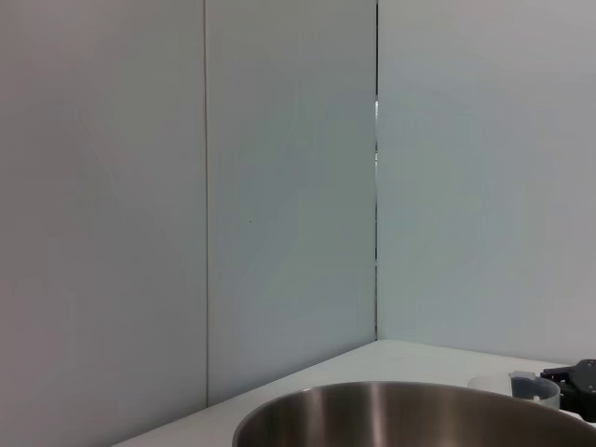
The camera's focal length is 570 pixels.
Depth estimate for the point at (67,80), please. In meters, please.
0.508 meters
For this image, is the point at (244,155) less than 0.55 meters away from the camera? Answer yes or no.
no
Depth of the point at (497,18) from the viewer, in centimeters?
84.6 centimeters
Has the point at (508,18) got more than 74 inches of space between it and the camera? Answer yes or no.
no
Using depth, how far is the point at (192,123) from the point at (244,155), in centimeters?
9.2 centimeters
